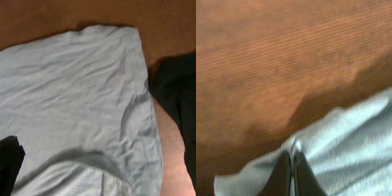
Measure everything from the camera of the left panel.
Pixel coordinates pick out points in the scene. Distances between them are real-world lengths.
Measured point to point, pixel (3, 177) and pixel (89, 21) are 23.1 cm apart.
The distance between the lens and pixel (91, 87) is 27.0 cm.
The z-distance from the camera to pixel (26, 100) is 28.4 cm.
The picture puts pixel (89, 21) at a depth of 25.7 cm.
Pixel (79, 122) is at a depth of 28.0 cm.
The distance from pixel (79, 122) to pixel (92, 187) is 11.4 cm.
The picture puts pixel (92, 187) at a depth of 29.5 cm.
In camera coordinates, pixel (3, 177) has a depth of 8.3 cm.
